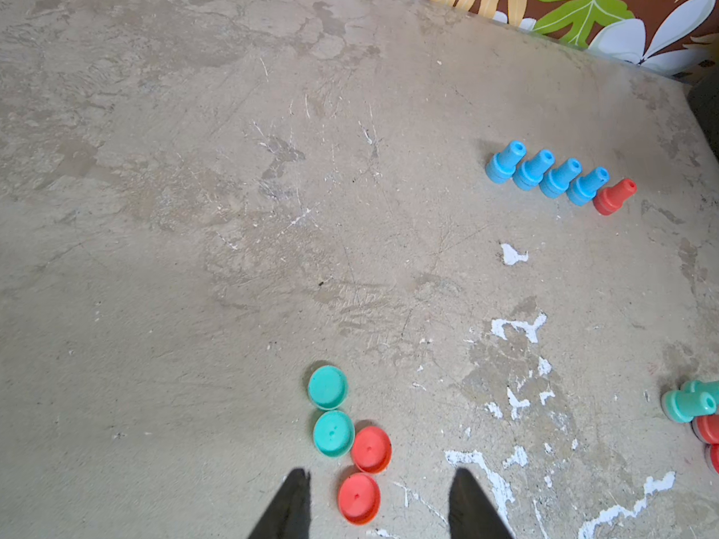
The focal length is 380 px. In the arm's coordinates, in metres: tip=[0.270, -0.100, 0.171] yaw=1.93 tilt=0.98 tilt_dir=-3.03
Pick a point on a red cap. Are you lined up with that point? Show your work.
Red cap: at (614, 196)
Spot straight below the gripper: (294, 488)
Gap right in the image ≈ 0.310 m
Gap up in the image ≈ 0.257 m
Image right, in the arm's axes = (cos(yaw), sin(yaw)) = (cos(1.93), sin(1.93)) = (-0.352, 0.936)
Image up, in the arm's axes = (-sin(yaw), cos(yaw)) = (-0.936, -0.352)
Move = gap right × image right + gap up × image up = 0.310 × (-0.352, 0.936) + 0.257 × (-0.936, -0.352) = (-0.350, 0.200) m
Target = tip + move = (0.270, -0.100) + (-0.350, 0.200) = (-0.080, 0.100) m
Distance to move = √((-0.350)² + 0.200²) = 0.403 m
Lined up (within 0.02 m)? 0.403 ≥ 0.02, so no
